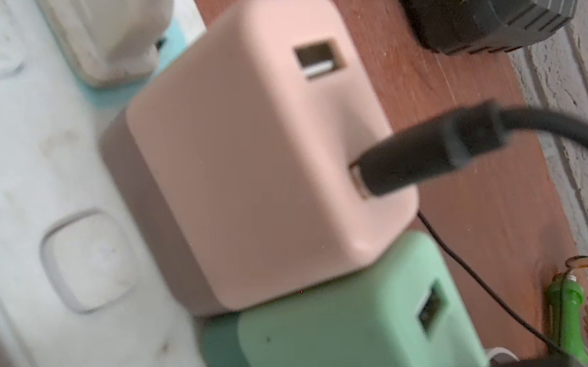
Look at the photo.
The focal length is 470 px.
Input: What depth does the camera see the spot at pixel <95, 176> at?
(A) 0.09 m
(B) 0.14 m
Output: A
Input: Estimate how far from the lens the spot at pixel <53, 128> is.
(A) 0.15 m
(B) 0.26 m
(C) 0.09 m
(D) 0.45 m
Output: C
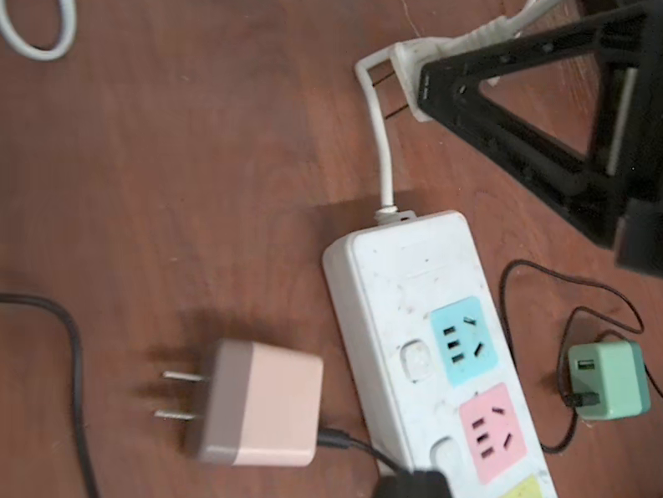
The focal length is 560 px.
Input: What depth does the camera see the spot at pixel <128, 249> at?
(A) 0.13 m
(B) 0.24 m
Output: B
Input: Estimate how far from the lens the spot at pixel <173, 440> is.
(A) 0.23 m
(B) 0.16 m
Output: A
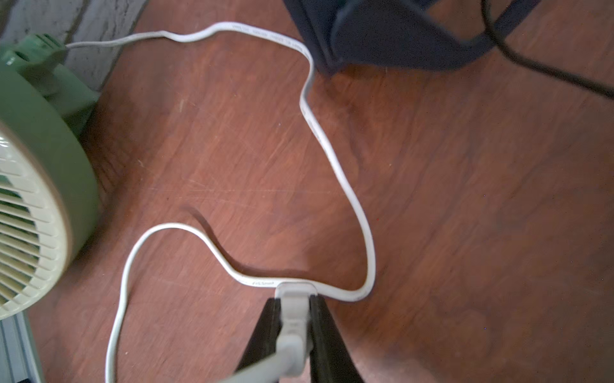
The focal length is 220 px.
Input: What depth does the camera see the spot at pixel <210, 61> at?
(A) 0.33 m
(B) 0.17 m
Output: B
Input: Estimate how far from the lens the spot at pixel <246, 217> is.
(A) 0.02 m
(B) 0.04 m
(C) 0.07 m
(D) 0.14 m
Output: D
